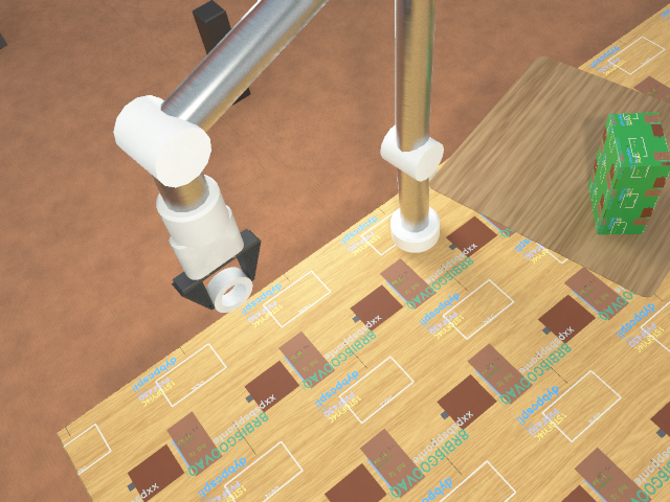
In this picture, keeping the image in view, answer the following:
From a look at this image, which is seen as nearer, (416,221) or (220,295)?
(220,295)

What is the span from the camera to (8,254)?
2018 millimetres

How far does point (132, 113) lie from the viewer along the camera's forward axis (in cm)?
56.8

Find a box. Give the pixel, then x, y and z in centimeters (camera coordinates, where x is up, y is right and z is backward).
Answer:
(628, 173), at (10.2, 38.6, -89.6)

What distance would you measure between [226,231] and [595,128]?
2.368 ft

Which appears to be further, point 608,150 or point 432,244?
point 432,244

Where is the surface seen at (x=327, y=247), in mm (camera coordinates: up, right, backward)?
(6, -12, -1064)

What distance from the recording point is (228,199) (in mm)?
2033

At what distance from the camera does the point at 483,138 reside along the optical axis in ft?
3.760

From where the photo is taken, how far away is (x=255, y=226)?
6.445ft

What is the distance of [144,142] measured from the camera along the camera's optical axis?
555mm

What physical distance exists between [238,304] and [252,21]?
330 millimetres

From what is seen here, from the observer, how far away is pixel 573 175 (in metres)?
1.081

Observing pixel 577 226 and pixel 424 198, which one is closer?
pixel 424 198

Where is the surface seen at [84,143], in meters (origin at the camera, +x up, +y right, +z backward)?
(0.352, -0.824, -2.240)

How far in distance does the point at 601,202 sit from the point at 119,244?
56.14 inches

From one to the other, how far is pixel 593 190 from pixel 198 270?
2.103 ft

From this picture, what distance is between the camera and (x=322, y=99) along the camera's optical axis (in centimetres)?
221.8
